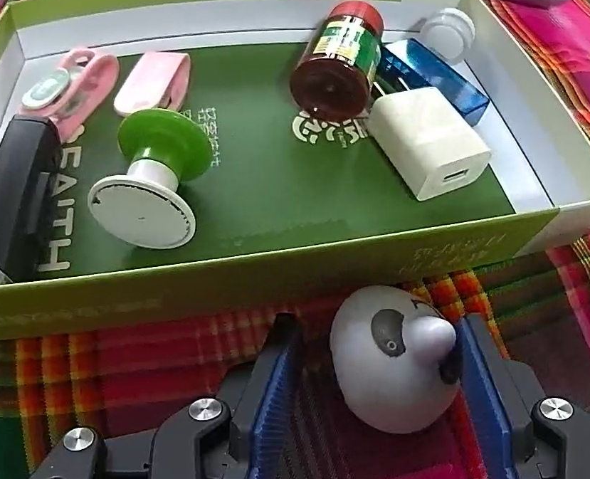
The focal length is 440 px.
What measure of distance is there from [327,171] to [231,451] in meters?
0.111

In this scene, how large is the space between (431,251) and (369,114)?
7.7 cm

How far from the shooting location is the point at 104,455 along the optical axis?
0.243 feet

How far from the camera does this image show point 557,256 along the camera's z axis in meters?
0.153

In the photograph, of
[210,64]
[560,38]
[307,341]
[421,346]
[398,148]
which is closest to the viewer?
[421,346]

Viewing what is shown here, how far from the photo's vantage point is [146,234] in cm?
12.9

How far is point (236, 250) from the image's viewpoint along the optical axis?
14.2 centimetres

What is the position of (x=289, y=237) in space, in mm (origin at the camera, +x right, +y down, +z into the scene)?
(-2, -1, 147)

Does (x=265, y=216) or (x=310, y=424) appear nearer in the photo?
(x=310, y=424)

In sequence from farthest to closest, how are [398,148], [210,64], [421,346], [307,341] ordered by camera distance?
[210,64] → [398,148] → [307,341] → [421,346]

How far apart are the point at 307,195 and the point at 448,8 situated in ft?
0.423

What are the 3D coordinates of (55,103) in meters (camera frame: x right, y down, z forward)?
(-0.092, -0.048, 0.142)

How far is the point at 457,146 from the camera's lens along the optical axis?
0.148 meters

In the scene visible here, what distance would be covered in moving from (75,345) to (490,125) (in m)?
0.193

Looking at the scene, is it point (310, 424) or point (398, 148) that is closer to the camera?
point (310, 424)

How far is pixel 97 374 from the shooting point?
0.390 ft

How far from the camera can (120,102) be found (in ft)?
0.454

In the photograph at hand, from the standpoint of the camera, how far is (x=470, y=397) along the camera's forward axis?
3.61 inches

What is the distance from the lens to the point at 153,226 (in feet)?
0.413

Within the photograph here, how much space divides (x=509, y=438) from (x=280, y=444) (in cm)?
4.9

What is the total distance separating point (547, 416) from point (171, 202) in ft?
0.342

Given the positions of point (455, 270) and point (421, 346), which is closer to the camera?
point (421, 346)

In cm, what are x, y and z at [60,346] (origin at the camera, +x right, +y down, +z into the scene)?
(-7.4, 3.3, 12.1)
